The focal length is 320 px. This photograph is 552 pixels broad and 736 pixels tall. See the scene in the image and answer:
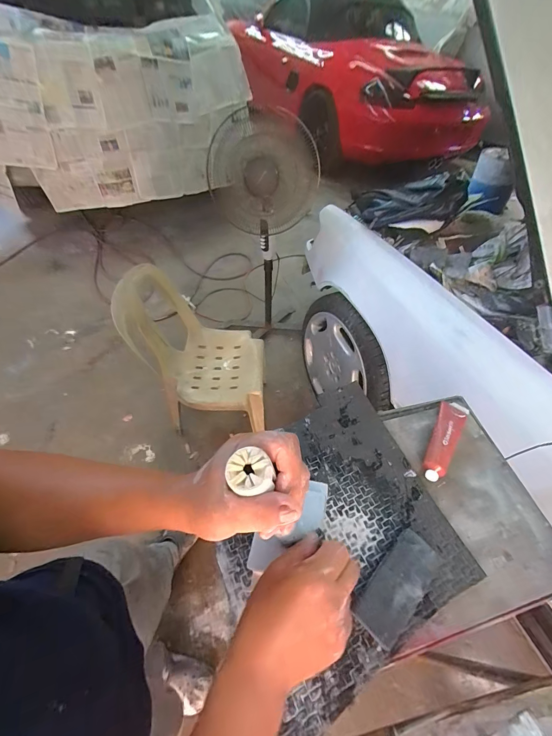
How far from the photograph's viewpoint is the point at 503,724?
19.63 inches

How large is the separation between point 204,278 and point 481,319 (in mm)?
1766

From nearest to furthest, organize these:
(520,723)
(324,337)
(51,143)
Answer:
(520,723)
(324,337)
(51,143)

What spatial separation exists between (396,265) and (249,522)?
106.7cm

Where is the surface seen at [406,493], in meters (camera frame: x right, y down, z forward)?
(0.211, 0.203, 0.523)

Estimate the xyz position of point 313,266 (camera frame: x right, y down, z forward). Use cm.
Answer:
(16.8, -45.9, 145.5)

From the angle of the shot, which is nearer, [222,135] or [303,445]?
[303,445]

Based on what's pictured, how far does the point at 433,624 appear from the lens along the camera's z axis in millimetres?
423

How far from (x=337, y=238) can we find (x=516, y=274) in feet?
2.00

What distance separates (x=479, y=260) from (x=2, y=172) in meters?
2.75

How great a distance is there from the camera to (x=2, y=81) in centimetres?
181.8

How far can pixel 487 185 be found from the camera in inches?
47.37

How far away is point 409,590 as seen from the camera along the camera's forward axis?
0.43 m

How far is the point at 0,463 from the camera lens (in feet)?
1.04

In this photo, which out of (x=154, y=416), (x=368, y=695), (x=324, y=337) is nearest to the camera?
(x=368, y=695)

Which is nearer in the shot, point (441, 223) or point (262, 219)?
point (441, 223)

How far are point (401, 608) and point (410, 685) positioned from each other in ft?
3.15

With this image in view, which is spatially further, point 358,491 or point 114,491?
point 358,491

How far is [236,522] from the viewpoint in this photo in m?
0.22

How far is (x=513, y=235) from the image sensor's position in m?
1.00

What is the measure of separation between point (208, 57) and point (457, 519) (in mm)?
2225

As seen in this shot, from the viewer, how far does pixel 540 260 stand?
0.71 m

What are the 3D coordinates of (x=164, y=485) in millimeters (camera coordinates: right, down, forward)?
(-96, 101, 278)
